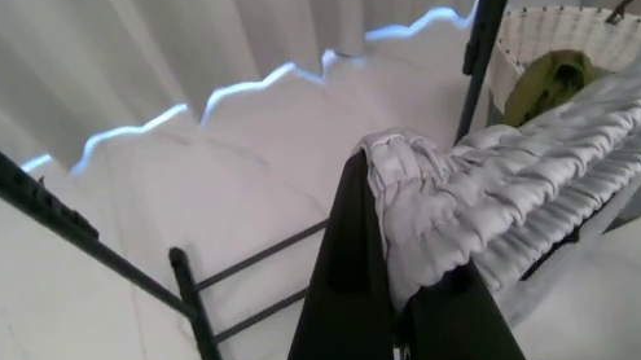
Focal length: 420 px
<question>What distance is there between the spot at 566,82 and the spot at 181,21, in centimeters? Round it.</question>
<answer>97 cm.</answer>
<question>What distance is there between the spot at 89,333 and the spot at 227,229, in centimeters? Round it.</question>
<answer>40 cm.</answer>
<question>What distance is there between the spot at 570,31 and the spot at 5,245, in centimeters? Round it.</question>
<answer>153 cm.</answer>
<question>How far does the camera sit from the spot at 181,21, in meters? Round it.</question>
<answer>1.16 m.</answer>
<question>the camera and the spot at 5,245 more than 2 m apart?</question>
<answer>No.</answer>
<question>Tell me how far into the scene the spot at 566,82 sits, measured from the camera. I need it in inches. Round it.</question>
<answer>26 in.</answer>
